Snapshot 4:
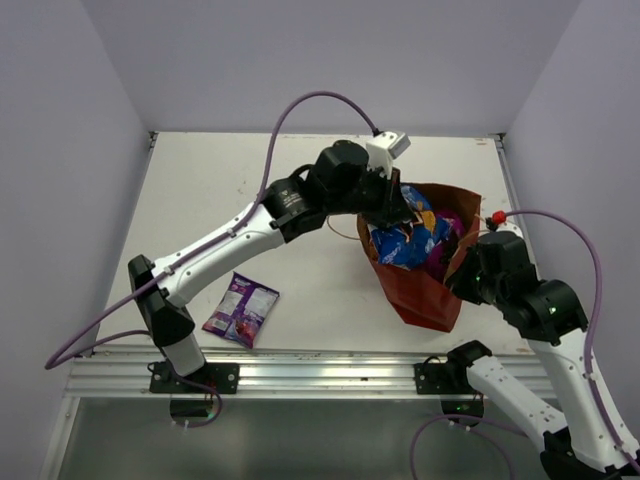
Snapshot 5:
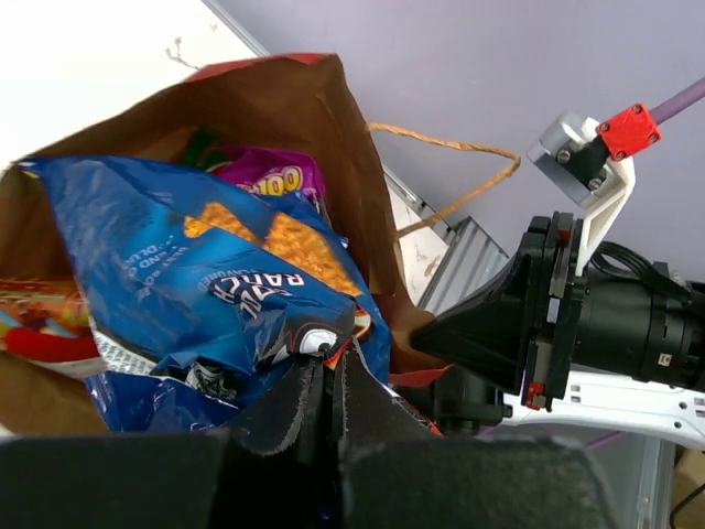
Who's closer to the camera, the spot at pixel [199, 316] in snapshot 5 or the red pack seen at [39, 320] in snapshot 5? spot at pixel [199, 316] in snapshot 5
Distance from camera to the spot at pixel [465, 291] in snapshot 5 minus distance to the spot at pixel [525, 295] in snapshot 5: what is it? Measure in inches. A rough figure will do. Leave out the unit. 16
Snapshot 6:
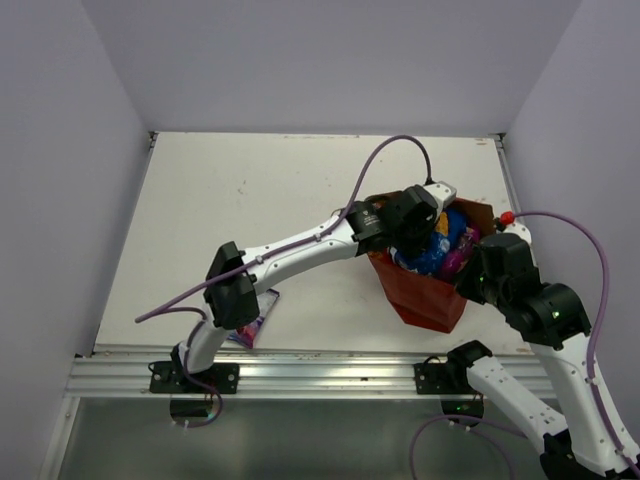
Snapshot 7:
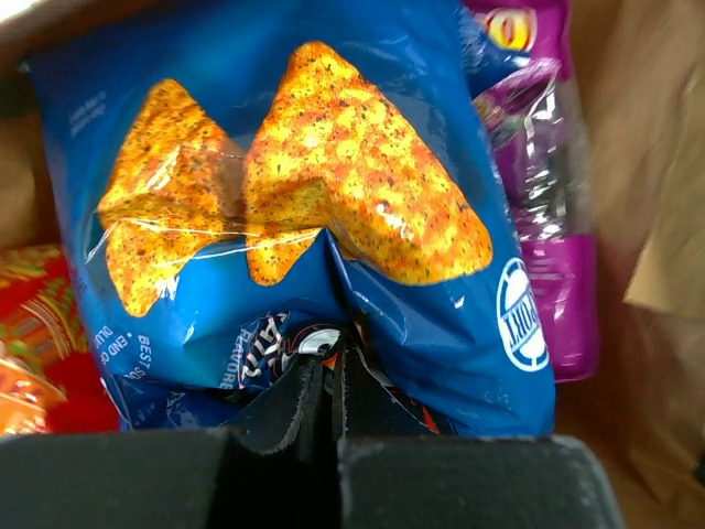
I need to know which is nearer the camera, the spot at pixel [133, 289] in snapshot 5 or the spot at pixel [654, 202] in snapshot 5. spot at pixel [133, 289] in snapshot 5
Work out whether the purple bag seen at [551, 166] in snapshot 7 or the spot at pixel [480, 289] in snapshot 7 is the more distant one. purple bag seen at [551, 166] in snapshot 7
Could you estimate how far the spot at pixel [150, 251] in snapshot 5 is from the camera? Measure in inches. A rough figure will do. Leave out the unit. 6
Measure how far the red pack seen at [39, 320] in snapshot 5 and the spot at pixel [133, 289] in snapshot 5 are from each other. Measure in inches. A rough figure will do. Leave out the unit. 4
